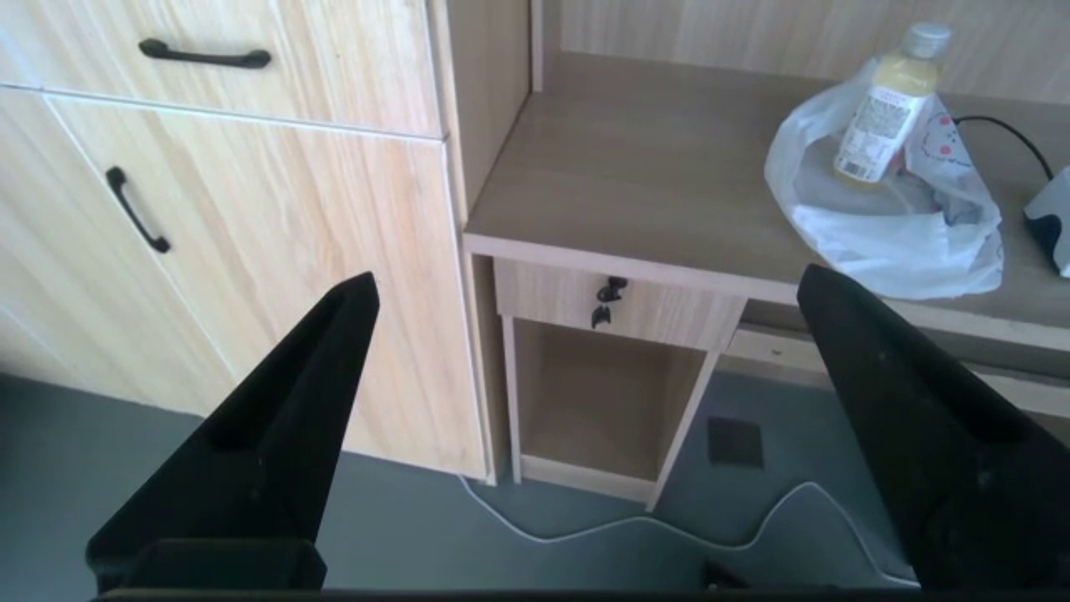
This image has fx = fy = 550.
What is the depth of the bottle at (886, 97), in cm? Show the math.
Actual span ≈ 5.7 cm
Opposite edges: (869, 89), (918, 114)
Span in pixels = √((918 − 869)² + (114 − 89)²) = 55 px
Depth = focal length × actual span ÷ span in pixels = 550 × 5.7 ÷ 55 = 57.0 cm
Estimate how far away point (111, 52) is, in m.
0.53
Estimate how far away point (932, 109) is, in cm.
66.6
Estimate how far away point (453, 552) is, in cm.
102.7
